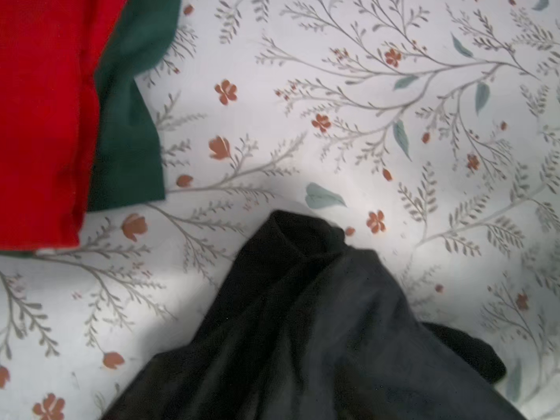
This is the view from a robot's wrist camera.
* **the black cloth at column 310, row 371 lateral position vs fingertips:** 2 cm to the right
